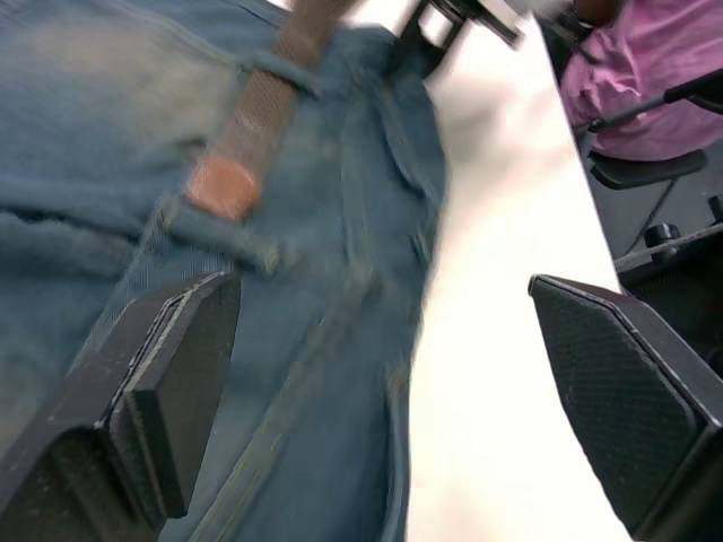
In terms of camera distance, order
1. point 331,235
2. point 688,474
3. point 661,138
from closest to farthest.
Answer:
point 688,474
point 331,235
point 661,138

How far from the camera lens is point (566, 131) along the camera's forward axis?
40.0 centimetres

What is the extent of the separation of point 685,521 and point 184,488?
0.236ft

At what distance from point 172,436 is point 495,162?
33.6 centimetres

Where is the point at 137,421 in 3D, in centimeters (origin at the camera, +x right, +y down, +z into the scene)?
(-3.0, 2.1, 6.0)

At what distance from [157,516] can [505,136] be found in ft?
1.231

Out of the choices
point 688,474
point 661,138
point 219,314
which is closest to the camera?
point 688,474

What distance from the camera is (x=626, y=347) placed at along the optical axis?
69mm

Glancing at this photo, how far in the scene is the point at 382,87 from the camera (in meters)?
0.307

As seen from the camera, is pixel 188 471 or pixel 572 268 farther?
pixel 572 268

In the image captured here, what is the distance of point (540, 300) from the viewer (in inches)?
3.93

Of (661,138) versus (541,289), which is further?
(661,138)

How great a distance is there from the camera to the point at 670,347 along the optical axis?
6.6 cm

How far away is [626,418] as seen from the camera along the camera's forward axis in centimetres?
7.1

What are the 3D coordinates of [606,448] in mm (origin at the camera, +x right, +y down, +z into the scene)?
(42, 31, 76)

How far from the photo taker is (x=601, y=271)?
0.316m

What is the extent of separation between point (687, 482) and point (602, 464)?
1.8 cm

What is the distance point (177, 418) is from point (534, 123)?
40.6cm

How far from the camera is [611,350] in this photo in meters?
0.073

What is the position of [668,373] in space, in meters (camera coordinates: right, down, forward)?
(0.043, 0.014, 0.062)

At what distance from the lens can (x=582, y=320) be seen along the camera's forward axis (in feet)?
0.267

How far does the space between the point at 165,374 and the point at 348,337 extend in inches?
6.09

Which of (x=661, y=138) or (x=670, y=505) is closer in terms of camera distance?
(x=670, y=505)
